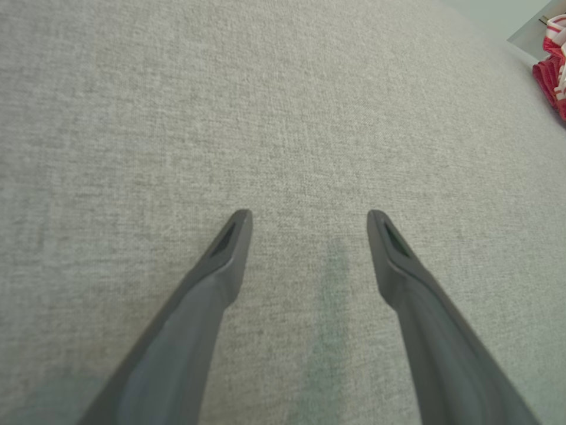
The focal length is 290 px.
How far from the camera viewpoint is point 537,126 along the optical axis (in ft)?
0.794

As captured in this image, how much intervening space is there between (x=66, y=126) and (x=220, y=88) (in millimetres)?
54

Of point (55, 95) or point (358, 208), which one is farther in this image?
point (358, 208)

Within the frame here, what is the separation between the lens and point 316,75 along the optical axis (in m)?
0.140

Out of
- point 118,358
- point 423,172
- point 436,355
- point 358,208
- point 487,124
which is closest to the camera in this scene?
point 436,355

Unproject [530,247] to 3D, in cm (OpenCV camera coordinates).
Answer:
(15.7, 2.2, 16.9)

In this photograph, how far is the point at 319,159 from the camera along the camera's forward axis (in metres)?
0.122

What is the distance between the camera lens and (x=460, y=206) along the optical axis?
150mm

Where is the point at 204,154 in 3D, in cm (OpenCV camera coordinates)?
(-2.8, -2.1, 10.4)

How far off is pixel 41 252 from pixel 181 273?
1.44 inches

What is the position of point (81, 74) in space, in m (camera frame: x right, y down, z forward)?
(-0.068, -0.047, 0.097)

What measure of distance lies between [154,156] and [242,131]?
3.4 centimetres

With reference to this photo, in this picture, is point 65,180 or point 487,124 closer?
point 65,180

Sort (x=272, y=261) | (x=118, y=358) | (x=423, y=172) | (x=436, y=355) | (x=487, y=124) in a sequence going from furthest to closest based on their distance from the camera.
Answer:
1. (x=487, y=124)
2. (x=423, y=172)
3. (x=272, y=261)
4. (x=118, y=358)
5. (x=436, y=355)

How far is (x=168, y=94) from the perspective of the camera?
0.106 m

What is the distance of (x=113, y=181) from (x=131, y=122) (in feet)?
0.072

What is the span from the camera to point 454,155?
0.162 metres

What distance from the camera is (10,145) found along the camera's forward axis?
83mm

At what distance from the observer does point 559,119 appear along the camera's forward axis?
0.286 metres

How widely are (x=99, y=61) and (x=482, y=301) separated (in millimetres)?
197

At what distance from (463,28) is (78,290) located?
37.1 centimetres

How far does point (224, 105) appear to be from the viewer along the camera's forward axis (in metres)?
0.113
